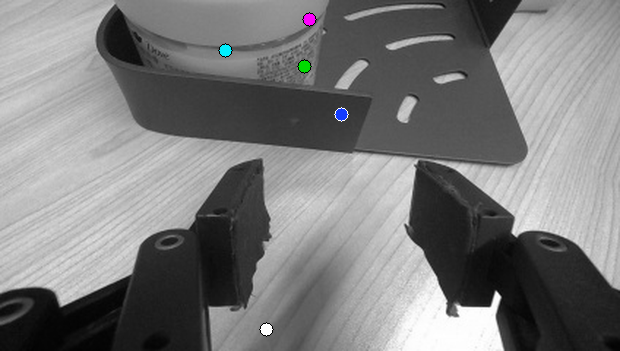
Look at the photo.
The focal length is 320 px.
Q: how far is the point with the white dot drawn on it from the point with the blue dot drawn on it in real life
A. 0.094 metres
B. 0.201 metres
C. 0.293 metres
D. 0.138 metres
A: A.
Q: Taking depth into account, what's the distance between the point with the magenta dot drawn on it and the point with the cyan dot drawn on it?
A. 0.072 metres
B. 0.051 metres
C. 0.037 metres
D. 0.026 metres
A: C.
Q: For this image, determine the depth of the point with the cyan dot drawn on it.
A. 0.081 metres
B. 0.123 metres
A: B.
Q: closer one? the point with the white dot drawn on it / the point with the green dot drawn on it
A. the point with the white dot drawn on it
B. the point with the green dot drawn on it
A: A.
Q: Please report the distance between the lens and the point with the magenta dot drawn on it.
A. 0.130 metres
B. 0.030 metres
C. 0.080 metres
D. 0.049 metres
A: A.
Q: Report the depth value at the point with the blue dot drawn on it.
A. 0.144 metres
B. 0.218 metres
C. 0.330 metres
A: A.
